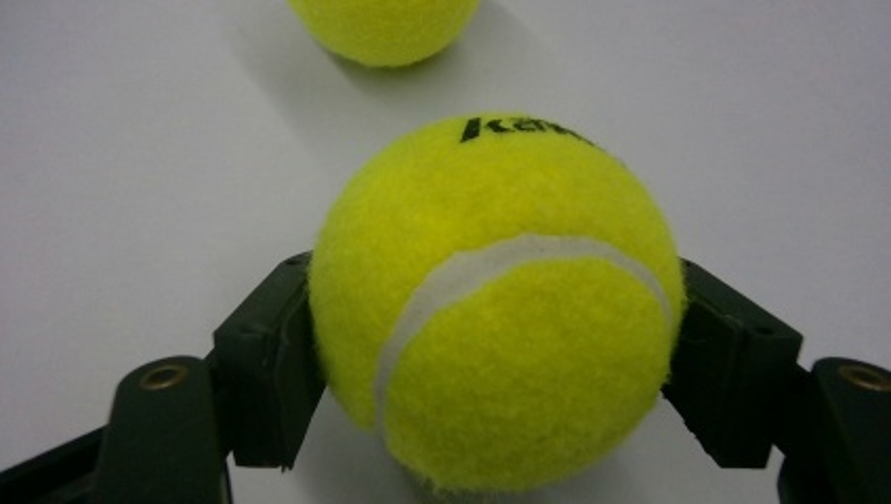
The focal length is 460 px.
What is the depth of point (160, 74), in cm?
15.8
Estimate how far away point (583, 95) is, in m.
0.167
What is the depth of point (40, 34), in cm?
16.2
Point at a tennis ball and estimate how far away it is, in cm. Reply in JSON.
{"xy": [496, 284], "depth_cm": 5.6}
